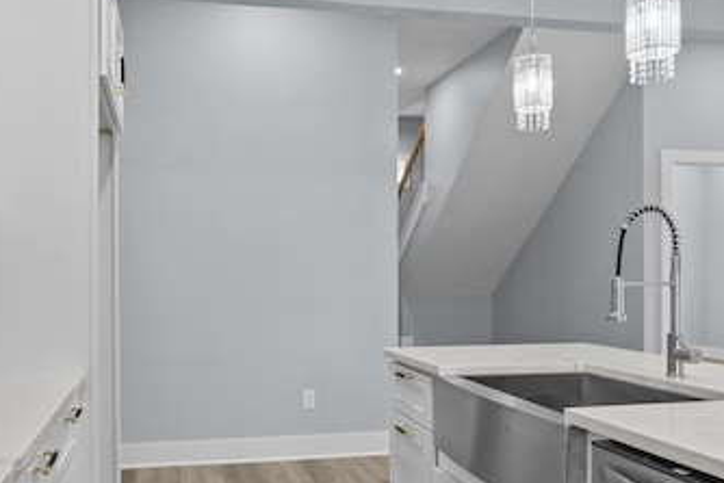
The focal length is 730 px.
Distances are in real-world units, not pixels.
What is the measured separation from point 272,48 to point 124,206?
1424 mm

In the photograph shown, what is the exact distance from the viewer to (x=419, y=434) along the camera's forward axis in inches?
102

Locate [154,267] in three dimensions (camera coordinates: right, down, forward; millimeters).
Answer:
(-1332, 169, 4573)

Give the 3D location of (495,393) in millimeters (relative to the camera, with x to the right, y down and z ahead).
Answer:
(362, 421, 2025)

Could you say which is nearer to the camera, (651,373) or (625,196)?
(651,373)

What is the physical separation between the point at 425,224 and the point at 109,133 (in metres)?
4.51

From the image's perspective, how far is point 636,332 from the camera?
5.75m

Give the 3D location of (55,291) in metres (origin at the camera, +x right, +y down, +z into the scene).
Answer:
(-0.91, 0.15, 2.07)

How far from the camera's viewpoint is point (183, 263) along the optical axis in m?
4.62

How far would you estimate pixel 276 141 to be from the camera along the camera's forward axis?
16.0ft

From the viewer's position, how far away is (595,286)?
6351 millimetres

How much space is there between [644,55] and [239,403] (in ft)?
10.5

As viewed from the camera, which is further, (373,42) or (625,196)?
(625,196)

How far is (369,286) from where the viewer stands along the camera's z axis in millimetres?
5011

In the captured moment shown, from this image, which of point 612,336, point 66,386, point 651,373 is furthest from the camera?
point 612,336

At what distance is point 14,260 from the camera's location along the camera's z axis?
205 centimetres

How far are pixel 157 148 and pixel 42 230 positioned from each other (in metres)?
2.62

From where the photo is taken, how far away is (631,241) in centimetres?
593

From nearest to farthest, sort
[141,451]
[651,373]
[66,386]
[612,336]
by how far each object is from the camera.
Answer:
1. [66,386]
2. [651,373]
3. [141,451]
4. [612,336]

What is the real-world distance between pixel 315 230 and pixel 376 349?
921 mm

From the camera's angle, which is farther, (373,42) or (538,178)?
(538,178)

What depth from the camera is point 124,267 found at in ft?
14.8

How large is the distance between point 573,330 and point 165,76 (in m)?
4.11
